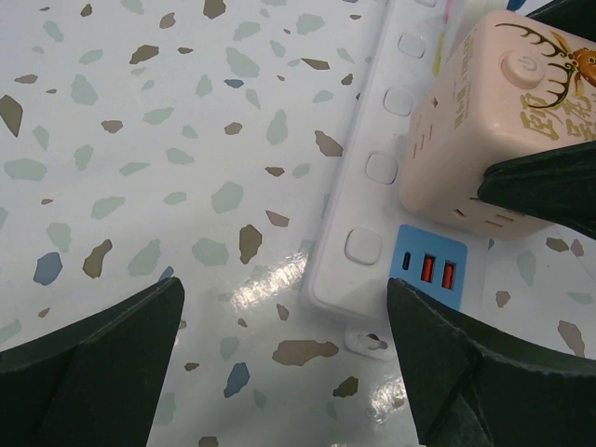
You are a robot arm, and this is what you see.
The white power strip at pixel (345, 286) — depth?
Looks like 0.154 m.
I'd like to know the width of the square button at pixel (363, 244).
Close to 0.016 m.
